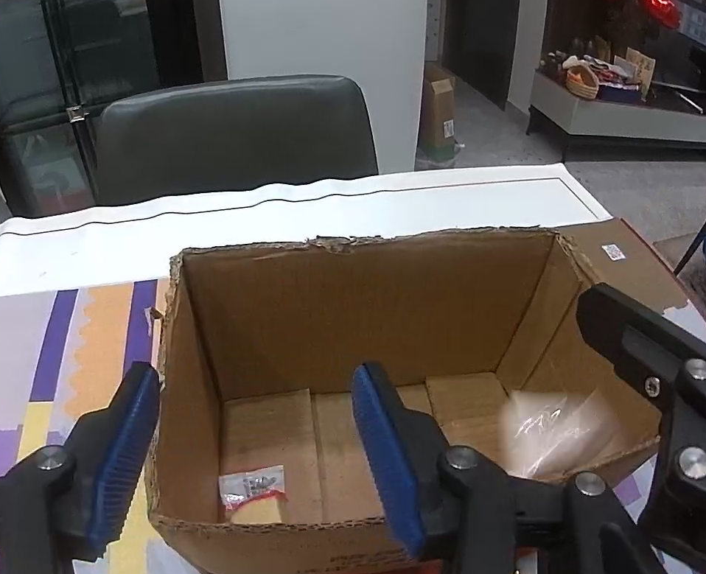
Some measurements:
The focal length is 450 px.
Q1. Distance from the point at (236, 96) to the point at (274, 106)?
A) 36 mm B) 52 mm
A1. B) 52 mm

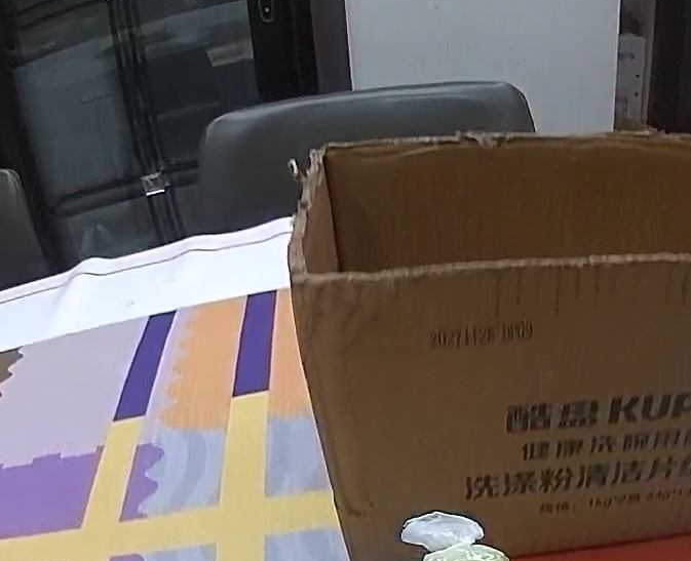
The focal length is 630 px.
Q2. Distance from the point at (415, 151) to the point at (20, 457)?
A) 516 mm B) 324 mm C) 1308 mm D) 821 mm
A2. B) 324 mm

